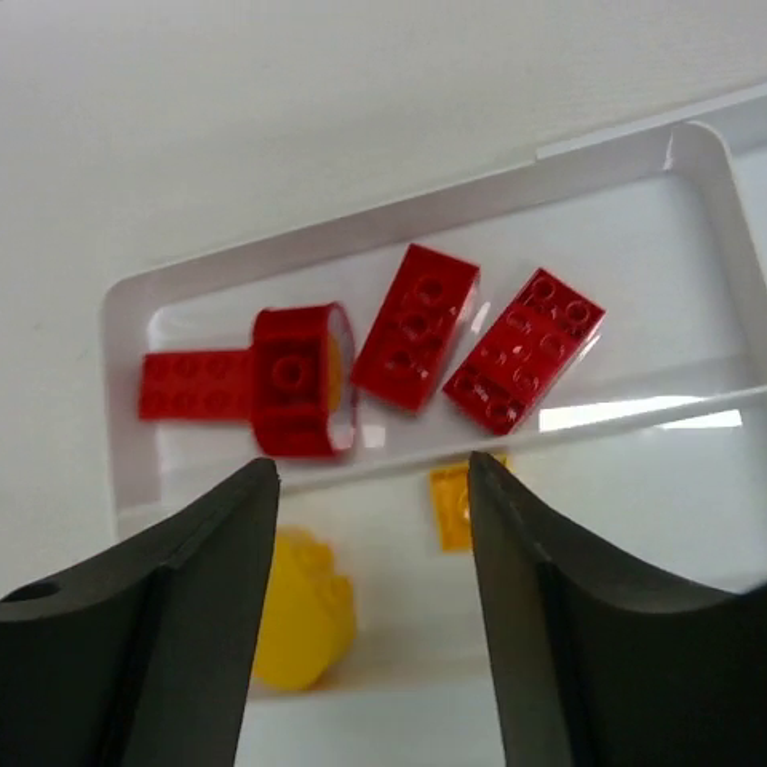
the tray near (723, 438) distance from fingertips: 15.8 cm
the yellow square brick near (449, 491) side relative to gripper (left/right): right
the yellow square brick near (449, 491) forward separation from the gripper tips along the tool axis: 4.2 cm
